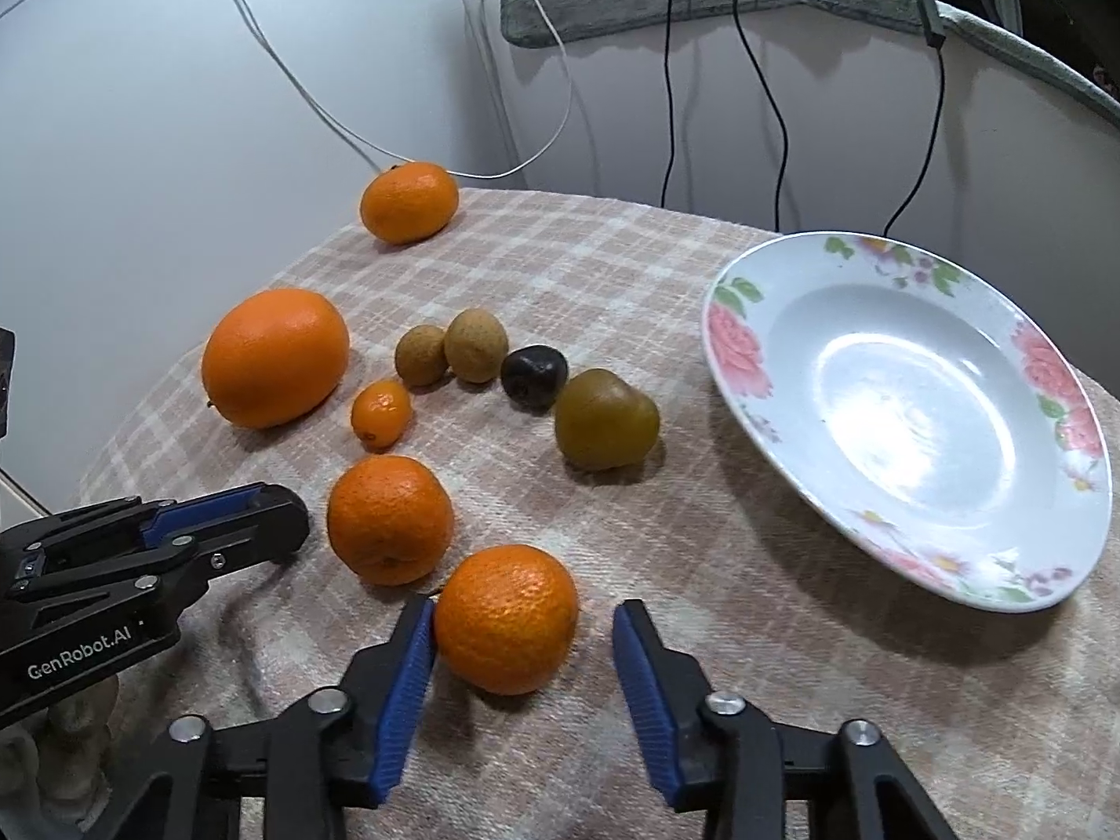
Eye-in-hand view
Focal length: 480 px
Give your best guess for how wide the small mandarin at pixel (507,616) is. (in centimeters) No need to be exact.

3 cm

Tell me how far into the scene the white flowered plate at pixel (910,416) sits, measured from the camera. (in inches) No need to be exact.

5 in

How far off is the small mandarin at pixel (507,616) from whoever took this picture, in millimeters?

103 mm

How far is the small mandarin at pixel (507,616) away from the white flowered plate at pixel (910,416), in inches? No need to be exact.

6 in

